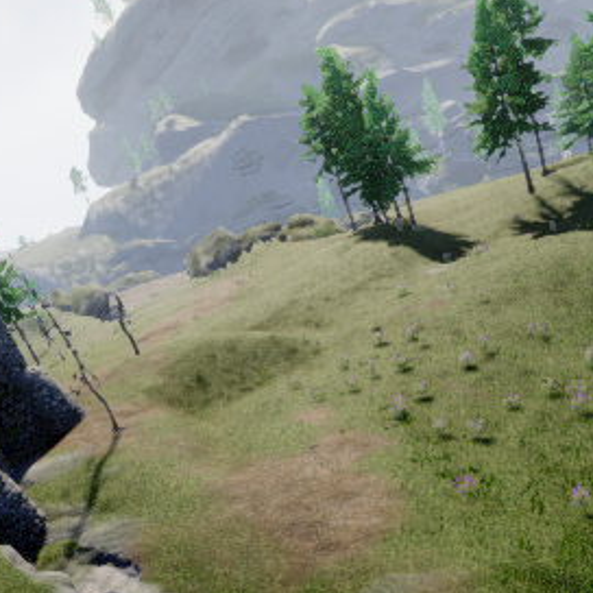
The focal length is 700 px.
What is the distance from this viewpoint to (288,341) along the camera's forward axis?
36.6 metres

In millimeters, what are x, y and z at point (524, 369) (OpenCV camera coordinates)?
(8458, 3077, 28459)

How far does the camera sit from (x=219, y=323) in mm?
45178

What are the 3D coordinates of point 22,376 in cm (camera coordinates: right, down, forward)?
(-1334, 386, 3223)

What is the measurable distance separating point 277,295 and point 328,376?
1526 cm

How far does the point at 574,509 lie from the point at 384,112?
36.3m

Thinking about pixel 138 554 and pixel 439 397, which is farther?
pixel 439 397

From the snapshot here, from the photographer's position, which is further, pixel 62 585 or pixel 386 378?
pixel 386 378

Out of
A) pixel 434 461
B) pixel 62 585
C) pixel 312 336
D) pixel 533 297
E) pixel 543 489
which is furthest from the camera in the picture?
pixel 312 336

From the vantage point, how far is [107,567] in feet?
69.2

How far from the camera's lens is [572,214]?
48.2 meters

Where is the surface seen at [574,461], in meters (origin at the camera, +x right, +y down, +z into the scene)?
(8.35, 5.25, 22.57)

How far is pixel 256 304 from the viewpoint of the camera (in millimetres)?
45986

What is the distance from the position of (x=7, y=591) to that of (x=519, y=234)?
38554 mm

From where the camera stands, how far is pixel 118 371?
38.0m

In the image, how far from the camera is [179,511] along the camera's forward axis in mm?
22739

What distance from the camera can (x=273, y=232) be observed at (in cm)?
7474

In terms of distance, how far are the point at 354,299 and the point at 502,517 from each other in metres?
22.9

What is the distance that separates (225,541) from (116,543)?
13.7 ft

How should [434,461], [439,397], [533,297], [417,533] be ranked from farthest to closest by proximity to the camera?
[533,297] > [439,397] > [434,461] > [417,533]

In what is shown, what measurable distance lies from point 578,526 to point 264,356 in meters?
19.0

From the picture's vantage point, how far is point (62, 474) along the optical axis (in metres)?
27.1

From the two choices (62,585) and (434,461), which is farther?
(434,461)
